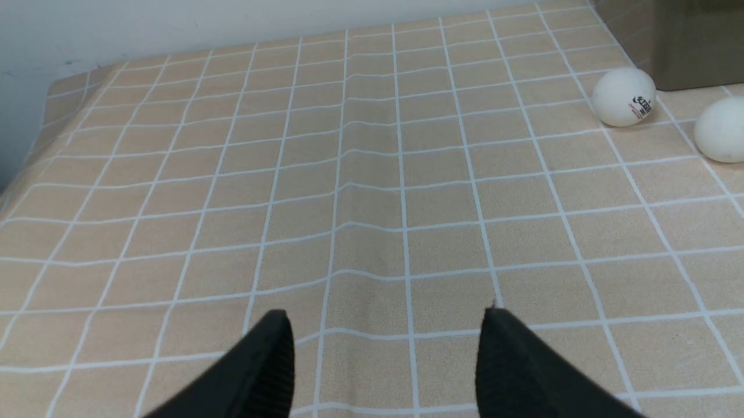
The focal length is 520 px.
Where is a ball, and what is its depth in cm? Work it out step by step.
Position in the image: (623, 97)
Opposite edges: (623, 68), (623, 126)
Span in the image = 126 − 68 = 58 px
Actual span ≈ 3.9 cm
Distance = focal length × actual span ÷ span in the image = 520 × 3.9 ÷ 58 = 35.0 cm
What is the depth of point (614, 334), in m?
0.26
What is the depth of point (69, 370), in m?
0.29
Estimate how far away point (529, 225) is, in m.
0.32
